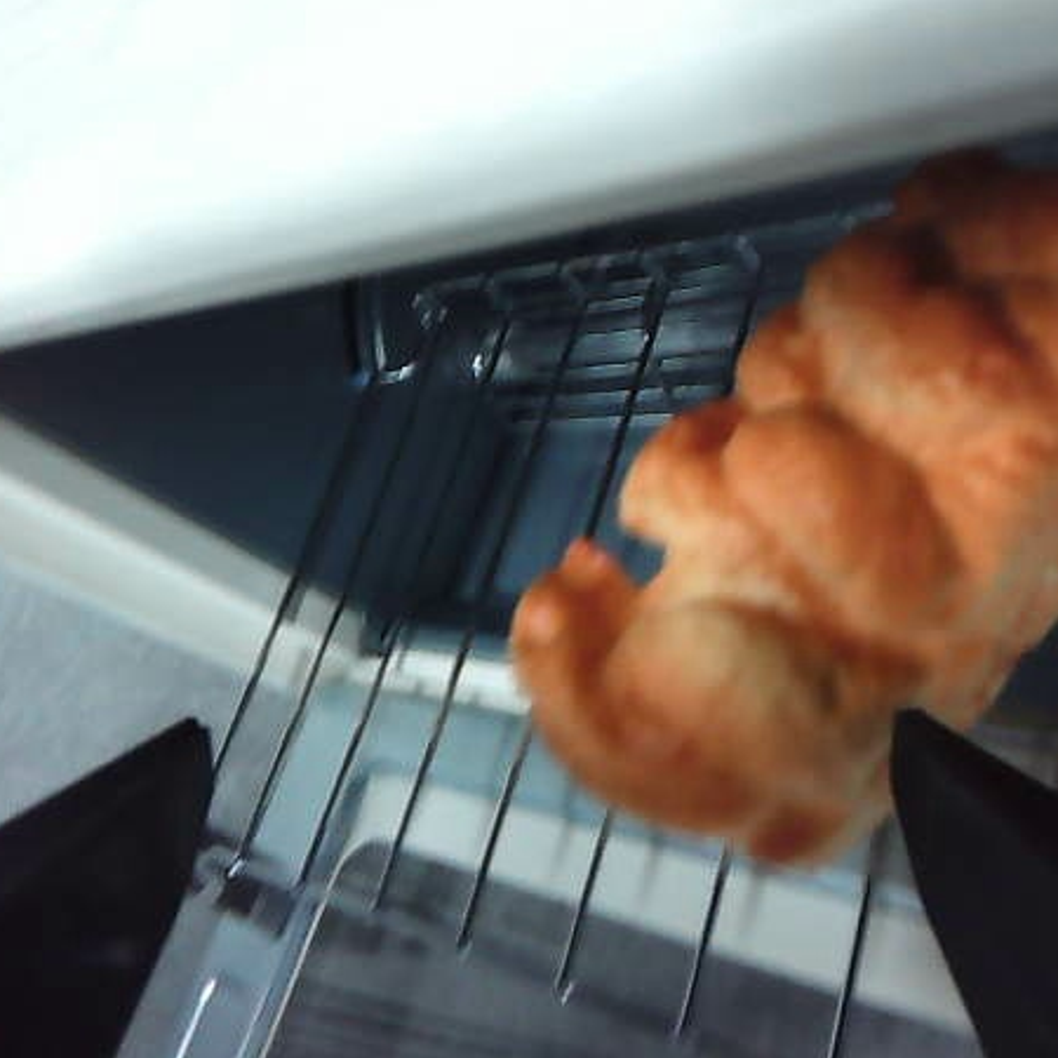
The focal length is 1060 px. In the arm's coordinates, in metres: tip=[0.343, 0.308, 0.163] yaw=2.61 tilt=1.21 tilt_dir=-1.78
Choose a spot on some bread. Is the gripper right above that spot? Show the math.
Bread: at (967, 405)
Going straight down, the gripper lands at: (637, 797)
Offset right in the image ≈ 0.053 m
Offset up in the image ≈ 0.030 m
Image right, in the arm's axes = (cos(yaw), sin(yaw)) = (cos(2.61), sin(2.61)) = (-0.862, 0.507)
Image up, in the arm's axes = (-sin(yaw), cos(yaw)) = (-0.507, -0.862)
Move = offset right × image right + offset up × image up = 0.053 × (-0.862, 0.507) + 0.030 × (-0.507, -0.862) = (-0.061, 0.001) m
Goal = tip + move = (0.343, 0.308) + (-0.061, 0.001) = (0.282, 0.309) m
Length of the move = √((-0.061)² + 0.001²) = 0.061 m
Lined up (within 0.02 m)? 0.061 ≥ 0.02, so no
